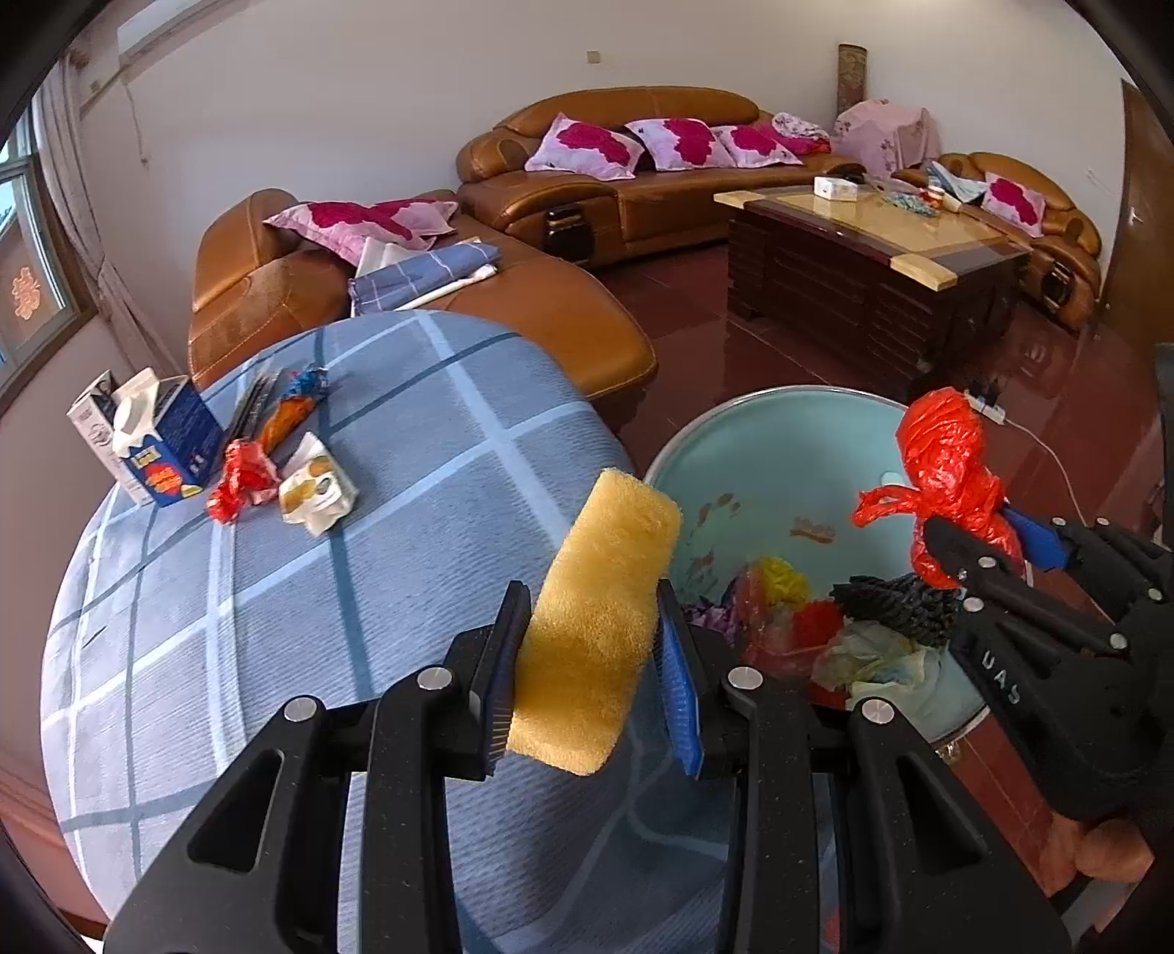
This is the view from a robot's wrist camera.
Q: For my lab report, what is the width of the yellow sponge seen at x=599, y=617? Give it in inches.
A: approx. 1.1 in
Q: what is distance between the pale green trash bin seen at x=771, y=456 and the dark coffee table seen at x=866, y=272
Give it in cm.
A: approx. 98.5 cm
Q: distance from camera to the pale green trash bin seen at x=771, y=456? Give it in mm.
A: approx. 284 mm
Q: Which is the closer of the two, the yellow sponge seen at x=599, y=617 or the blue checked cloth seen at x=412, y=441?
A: the yellow sponge
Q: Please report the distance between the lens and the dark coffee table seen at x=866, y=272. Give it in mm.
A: approx. 894 mm
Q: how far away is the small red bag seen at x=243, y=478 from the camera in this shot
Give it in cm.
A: approx. 23.0 cm
